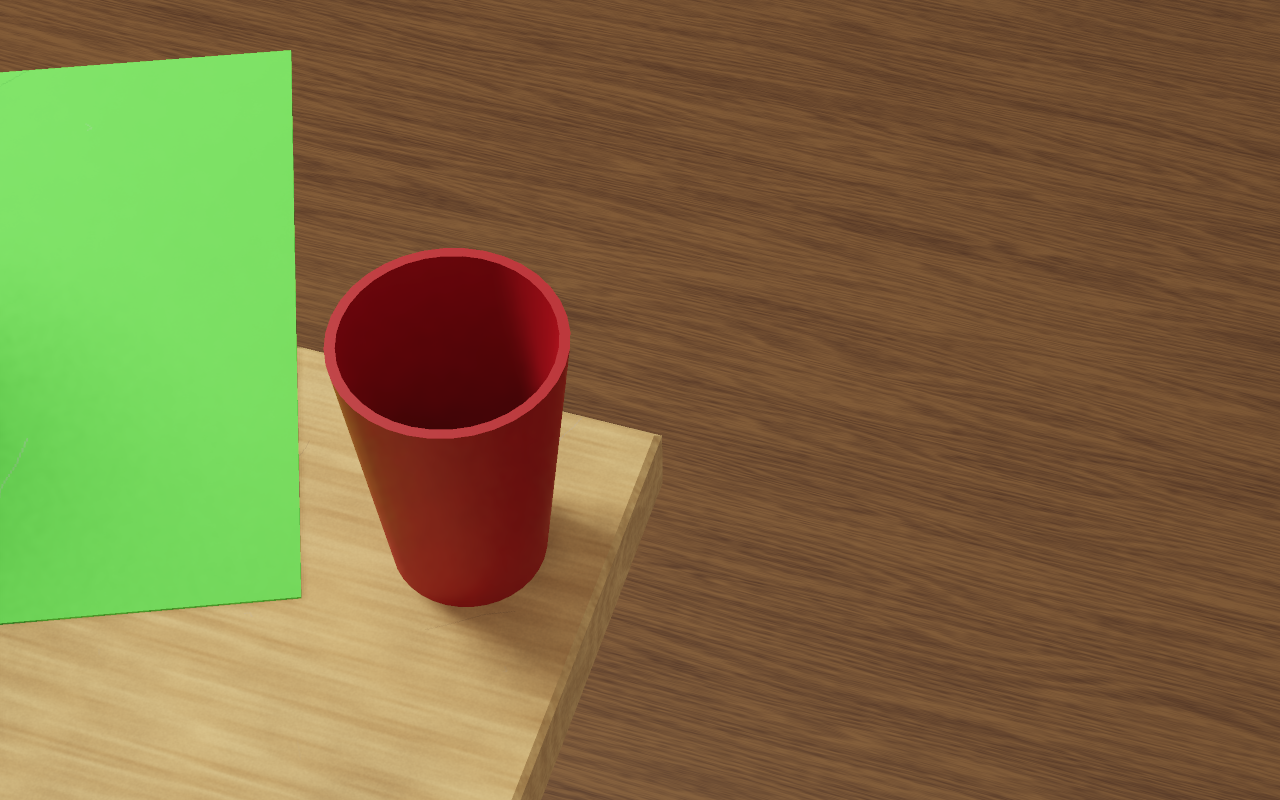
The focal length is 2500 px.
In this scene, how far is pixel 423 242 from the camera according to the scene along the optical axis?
1.68 metres

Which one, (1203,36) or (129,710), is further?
(1203,36)

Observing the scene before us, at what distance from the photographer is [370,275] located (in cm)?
69.3

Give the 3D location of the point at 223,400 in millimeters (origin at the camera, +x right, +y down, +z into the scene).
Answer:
(-131, 0, 787)

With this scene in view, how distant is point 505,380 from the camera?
72.8 cm

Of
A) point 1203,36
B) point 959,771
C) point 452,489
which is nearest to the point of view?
point 452,489

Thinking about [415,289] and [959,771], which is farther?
[959,771]

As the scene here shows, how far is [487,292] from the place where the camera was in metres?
0.70

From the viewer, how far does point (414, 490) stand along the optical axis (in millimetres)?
684

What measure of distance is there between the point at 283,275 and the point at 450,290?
0.13 m

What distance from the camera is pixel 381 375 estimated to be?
715 millimetres

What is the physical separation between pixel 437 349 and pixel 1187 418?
0.95 metres

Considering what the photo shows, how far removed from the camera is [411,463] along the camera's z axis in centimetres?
67.1

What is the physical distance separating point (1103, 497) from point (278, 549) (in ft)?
2.90

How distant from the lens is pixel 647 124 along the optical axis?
68.62 inches

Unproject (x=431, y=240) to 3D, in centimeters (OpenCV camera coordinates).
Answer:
(-14.0, -10.7, 167.9)

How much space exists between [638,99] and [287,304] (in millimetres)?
971

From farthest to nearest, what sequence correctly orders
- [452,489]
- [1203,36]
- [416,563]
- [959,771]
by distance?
[1203,36] > [959,771] > [416,563] > [452,489]

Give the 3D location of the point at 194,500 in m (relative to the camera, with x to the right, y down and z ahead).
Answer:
(-0.136, 0.031, 0.763)

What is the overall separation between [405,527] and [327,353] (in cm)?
6.0

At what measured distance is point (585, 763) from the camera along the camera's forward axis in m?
1.43

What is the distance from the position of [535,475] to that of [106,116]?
0.26 meters

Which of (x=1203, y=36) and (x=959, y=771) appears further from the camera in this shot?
(x=1203, y=36)
